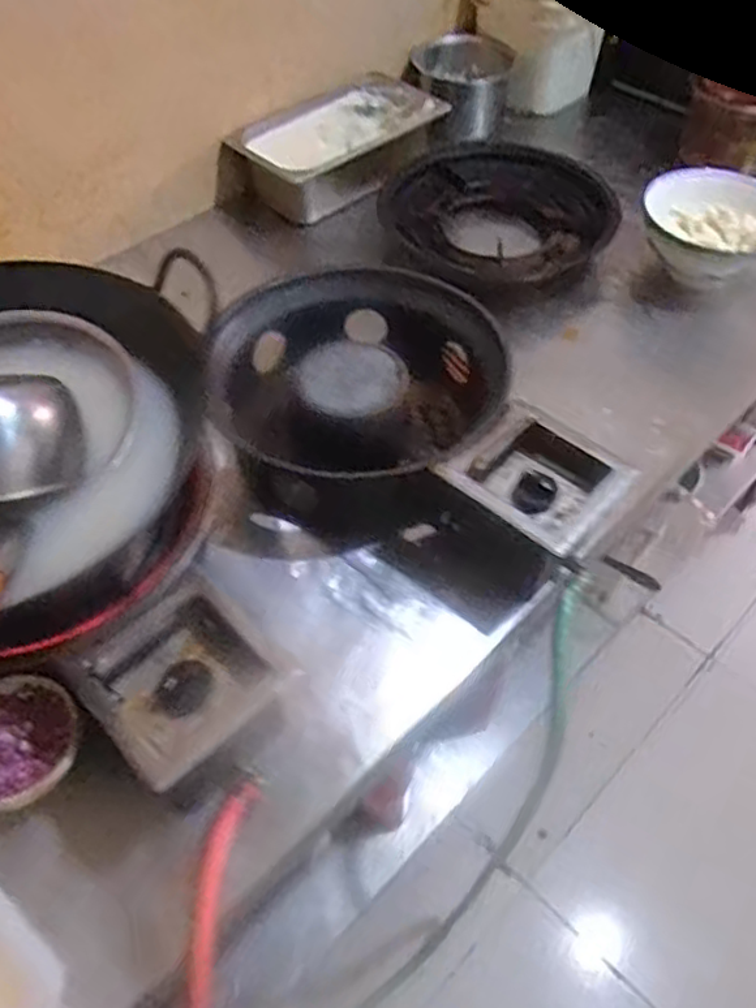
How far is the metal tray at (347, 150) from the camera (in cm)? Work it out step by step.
Endpoints: (215, 201), (441, 99)
Actual span ≈ 38.6 cm
Span in pixels = √((441 - 215)² + (201 - 99)²) = 248 px
Focal length ≈ 780 px
Distance from the camera = focal length × actual span / span in pixels = 780 × 38.6 / 248 = 121.4 cm
